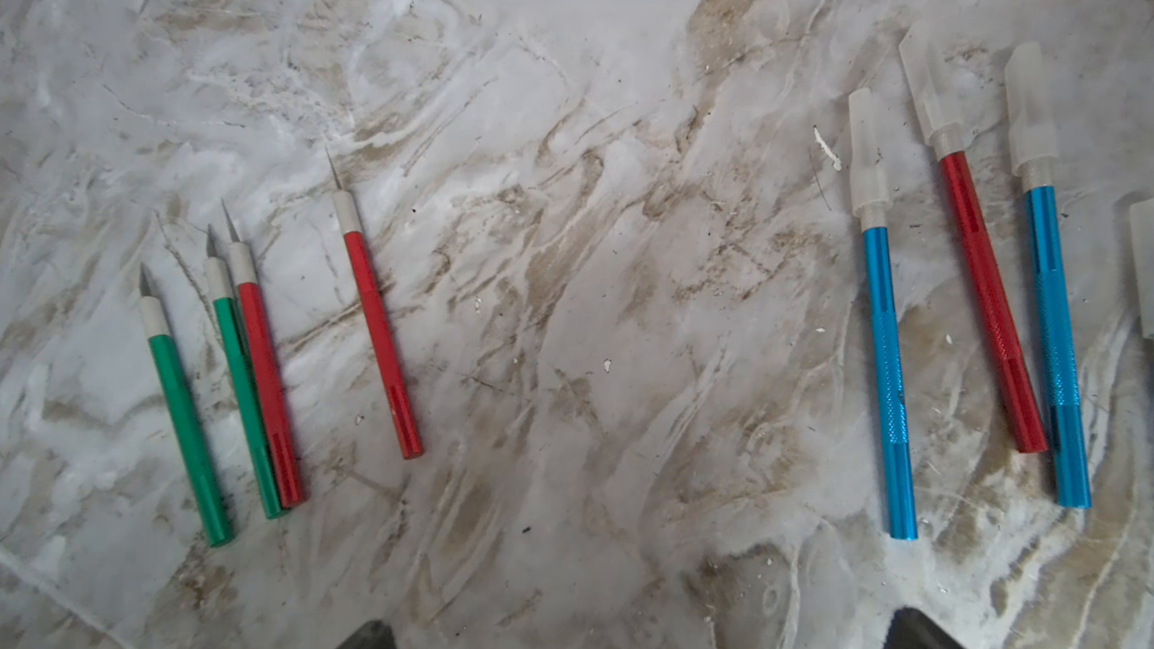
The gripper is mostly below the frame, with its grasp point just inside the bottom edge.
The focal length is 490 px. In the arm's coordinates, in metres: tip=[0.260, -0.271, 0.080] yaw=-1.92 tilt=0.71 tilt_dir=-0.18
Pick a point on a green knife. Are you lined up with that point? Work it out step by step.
Green knife: at (155, 320)
Where the gripper would land if lowered vertically: (663, 578)
Gap right in the picture: about -0.224 m
Gap up in the picture: about 0.096 m
Picture right, in the arm's axes = (cos(yaw), sin(yaw)) = (cos(-1.92), sin(-1.92)) = (-0.342, -0.940)
Picture up, in the arm's axes = (-sin(yaw), cos(yaw)) = (0.940, -0.342)
Move = gap right * picture right + gap up * picture up = -0.224 * (-0.342, -0.940) + 0.096 * (0.940, -0.342) = (0.167, 0.178) m
Goal = tip + move = (0.260, -0.271) + (0.167, 0.178) = (0.427, -0.093) m
Length of the move = sqrt(0.167^2 + 0.178^2) = 0.244 m
Lined up (within 0.02 m)? 0.244 >= 0.02, so no
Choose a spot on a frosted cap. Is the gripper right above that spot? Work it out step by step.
Frosted cap: at (1029, 106)
Where the gripper would land if lowered vertically: (663, 578)
Gap right in the picture: about 0.127 m
Gap up in the picture: about 0.144 m
Picture right, in the arm's axes = (cos(yaw), sin(yaw)) = (cos(-1.92), sin(-1.92)) = (-0.342, -0.940)
Picture up, in the arm's axes = (-sin(yaw), cos(yaw)) = (0.940, -0.342)
Move = gap right * picture right + gap up * picture up = 0.127 * (-0.342, -0.940) + 0.144 * (0.940, -0.342) = (0.092, -0.169) m
Goal = tip + move = (0.260, -0.271) + (0.092, -0.169) = (0.352, -0.440) m
Length of the move = sqrt(0.092^2 + (-0.169)^2) = 0.192 m
Lined up (within 0.02 m)? 0.192 >= 0.02, so no
